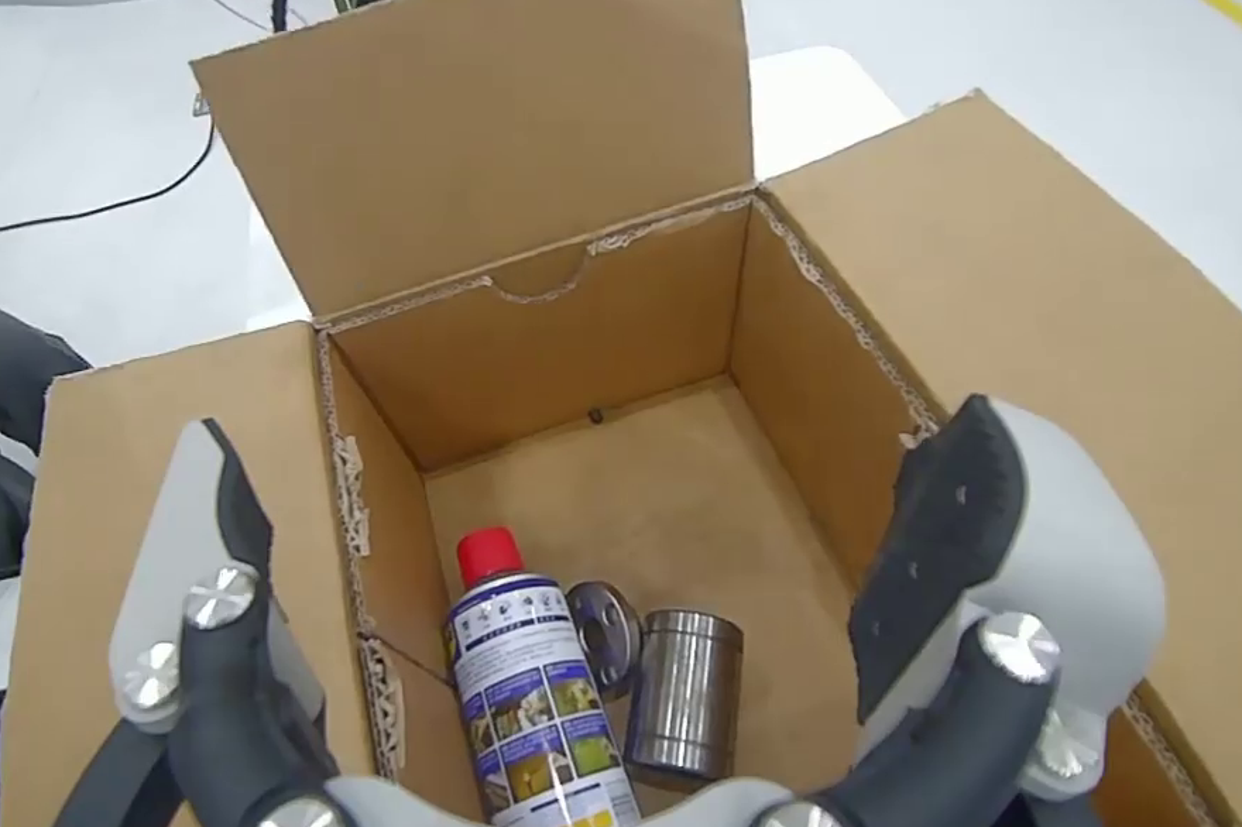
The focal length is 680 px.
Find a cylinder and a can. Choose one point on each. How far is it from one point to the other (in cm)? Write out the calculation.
Cylinder: pixel (683, 696), depth ≈ 31.0 cm
Can: pixel (539, 733), depth ≈ 29.5 cm
Gap across the image ≈ 6.6 cm
Depth gap = 31.0 − 29.5 = 1.5 cm
Distance = √(gap across the image² + depth gap²) = √(6.6² + 1.5²) = 6.8 cm
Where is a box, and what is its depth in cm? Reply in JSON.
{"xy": [634, 354], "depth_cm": 41.6}
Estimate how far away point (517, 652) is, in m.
0.315
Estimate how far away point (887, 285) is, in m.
0.290
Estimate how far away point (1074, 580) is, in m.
0.069
